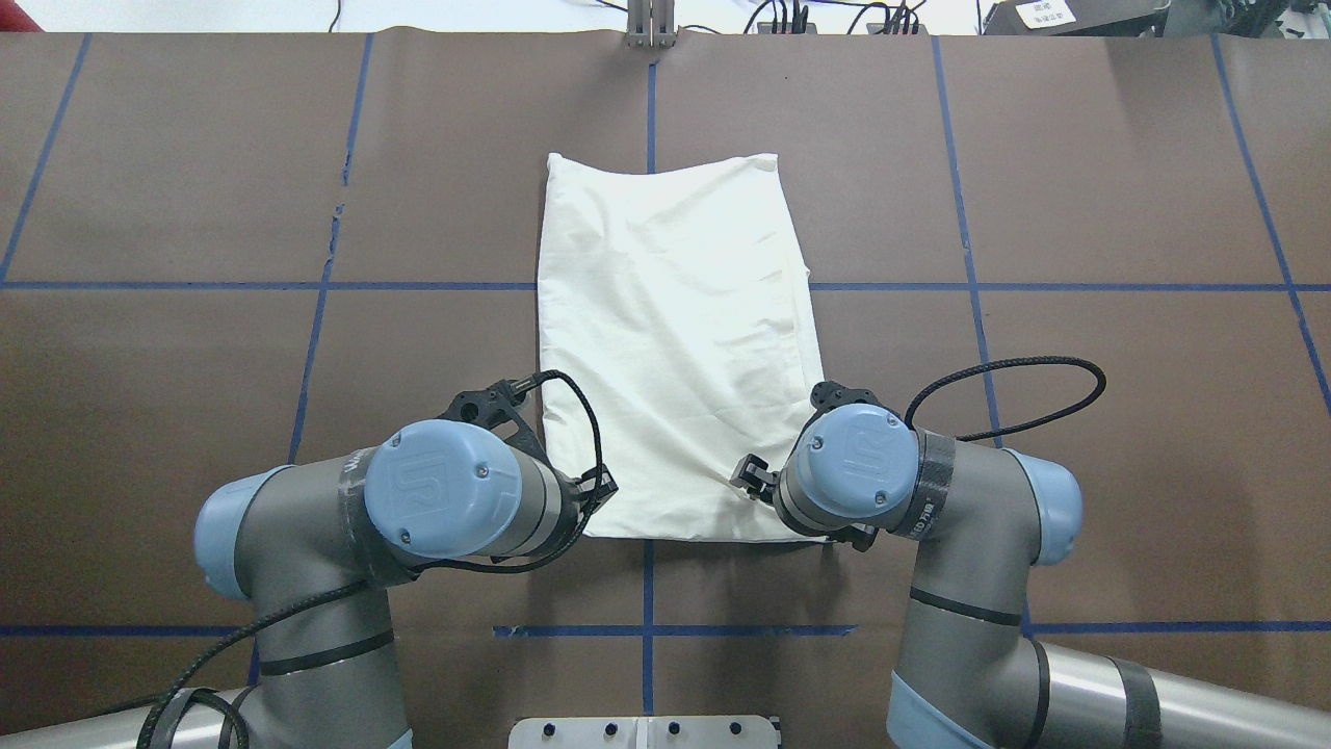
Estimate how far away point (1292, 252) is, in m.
0.928
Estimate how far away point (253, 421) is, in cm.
83.0
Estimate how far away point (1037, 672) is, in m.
0.482
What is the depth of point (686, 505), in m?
0.774
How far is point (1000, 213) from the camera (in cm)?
94.0
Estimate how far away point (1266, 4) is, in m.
1.120
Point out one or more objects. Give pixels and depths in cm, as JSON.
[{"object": "black cables on back desk", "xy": [783, 13], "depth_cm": 113.8}]
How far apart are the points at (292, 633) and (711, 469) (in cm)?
46.8
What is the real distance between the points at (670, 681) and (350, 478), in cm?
44.1
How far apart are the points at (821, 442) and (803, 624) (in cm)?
34.6
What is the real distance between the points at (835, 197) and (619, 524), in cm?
51.1
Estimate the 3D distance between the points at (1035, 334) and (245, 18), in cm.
128.9
